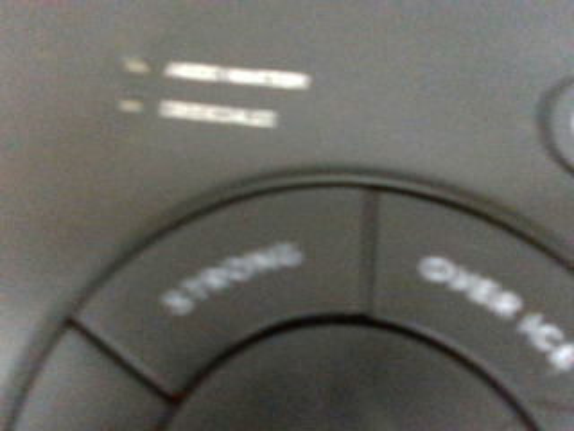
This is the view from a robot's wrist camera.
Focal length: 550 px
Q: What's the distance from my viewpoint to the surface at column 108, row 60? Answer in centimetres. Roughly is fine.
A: 6cm.
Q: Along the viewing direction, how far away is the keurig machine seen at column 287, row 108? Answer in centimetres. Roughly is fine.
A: 6cm.
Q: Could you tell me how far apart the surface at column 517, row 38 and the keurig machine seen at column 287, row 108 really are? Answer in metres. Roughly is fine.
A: 0.03m.
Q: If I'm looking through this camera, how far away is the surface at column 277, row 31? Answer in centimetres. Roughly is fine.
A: 6cm.
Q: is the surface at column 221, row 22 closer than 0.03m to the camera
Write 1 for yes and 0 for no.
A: 0
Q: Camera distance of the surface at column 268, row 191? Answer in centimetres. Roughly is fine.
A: 6cm.
